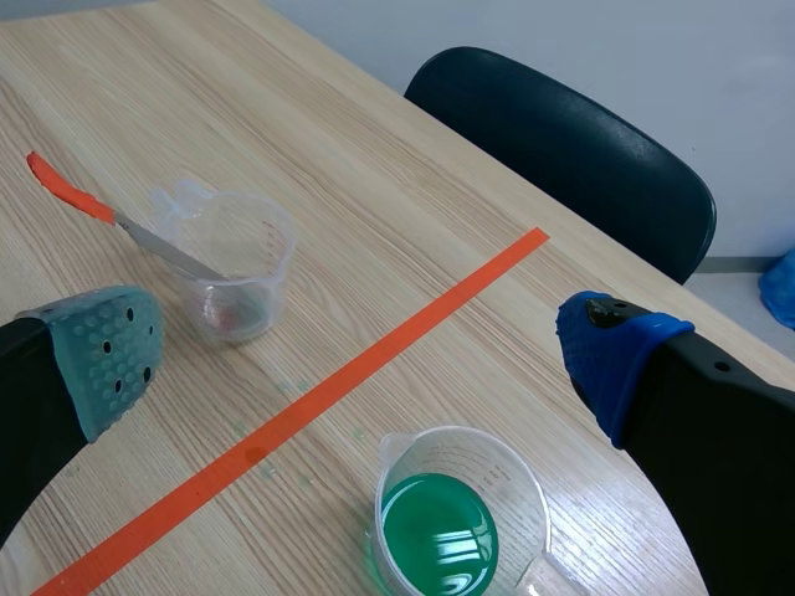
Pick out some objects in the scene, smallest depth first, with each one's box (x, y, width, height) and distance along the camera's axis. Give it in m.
orange tape strip: [34, 228, 515, 368], 0.275 m
clear plastic measuring cup: [370, 426, 218, 170], 0.287 m
clear plastic measuring cup: [152, 180, 144, 160], 0.387 m
black chair: [405, 47, 311, 236], 0.577 m

